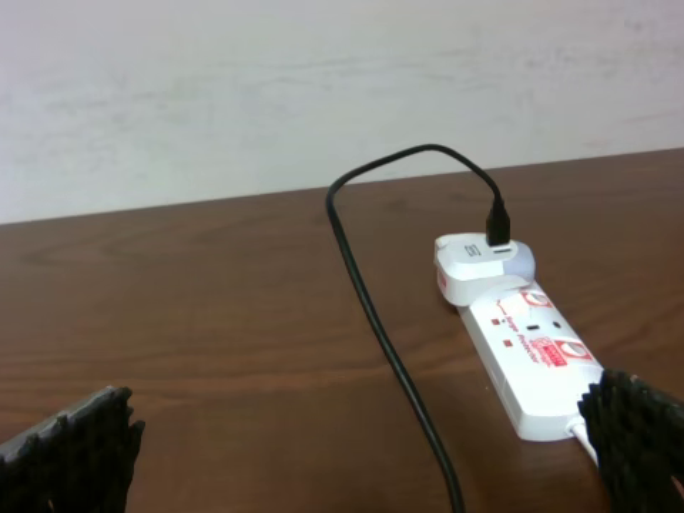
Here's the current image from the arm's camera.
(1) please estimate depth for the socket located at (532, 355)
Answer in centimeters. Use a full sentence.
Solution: The z-distance from the camera to the socket located at (532, 355) is 29.5 centimeters.
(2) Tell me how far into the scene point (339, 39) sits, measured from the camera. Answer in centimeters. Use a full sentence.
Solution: Point (339, 39) is at a depth of 53.0 centimeters.
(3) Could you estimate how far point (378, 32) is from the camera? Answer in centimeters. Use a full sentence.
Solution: Seen from the camera, point (378, 32) lies at a depth of 52.9 centimeters.
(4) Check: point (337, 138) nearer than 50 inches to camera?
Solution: Yes.
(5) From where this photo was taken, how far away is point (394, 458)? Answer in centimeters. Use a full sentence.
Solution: Point (394, 458) appears at a camera distance of 27.1 centimeters.
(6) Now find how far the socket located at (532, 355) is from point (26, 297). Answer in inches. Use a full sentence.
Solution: Point (26, 297) and the socket located at (532, 355) are 18.4 inches apart.
